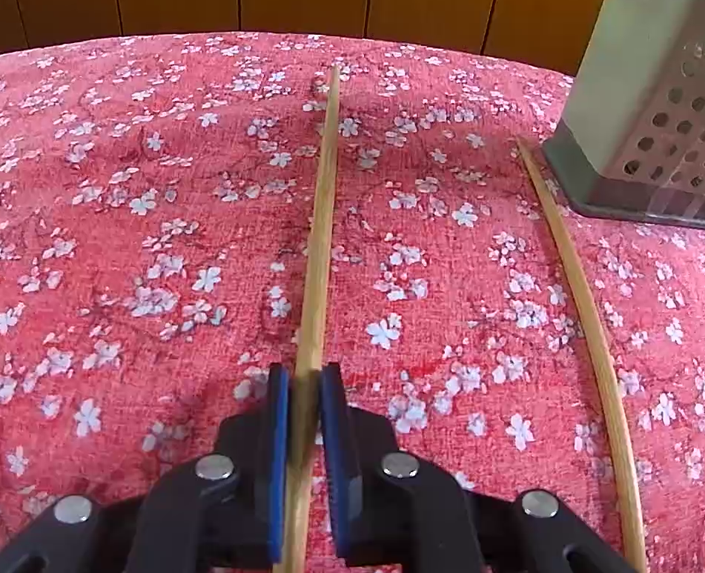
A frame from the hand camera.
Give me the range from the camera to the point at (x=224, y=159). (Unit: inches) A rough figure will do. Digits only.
7
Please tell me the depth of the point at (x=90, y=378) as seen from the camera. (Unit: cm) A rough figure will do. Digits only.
12
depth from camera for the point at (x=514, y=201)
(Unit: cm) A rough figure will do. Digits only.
19
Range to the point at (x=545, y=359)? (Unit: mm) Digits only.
145
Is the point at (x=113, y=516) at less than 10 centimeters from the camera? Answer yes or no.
Yes
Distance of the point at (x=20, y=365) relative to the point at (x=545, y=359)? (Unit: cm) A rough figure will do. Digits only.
17
